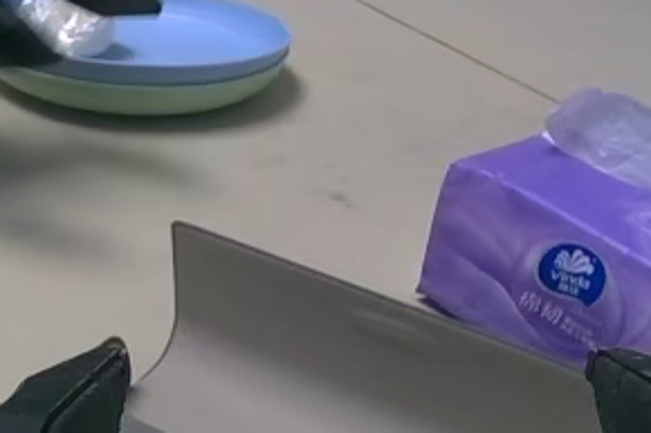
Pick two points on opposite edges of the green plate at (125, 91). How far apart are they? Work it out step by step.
Actual span ≈ 13.0 cm
Endpoints: (28, 94), (264, 88)
Apparent span = √((264 − 28)² + (94 − 88)²) = 236 px
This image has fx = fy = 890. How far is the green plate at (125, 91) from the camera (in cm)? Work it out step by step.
Distance from the camera = focal length × actual span / apparent span = 890 × 13.0 / 236 = 49.0 cm
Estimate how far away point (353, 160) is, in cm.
47.5
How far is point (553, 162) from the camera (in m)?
0.335
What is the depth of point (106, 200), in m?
0.404
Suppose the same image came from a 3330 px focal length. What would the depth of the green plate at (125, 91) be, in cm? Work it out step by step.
Distance from the camera = focal length × actual span / apparent span = 3330 × 13.0 / 236 = 183.4 cm
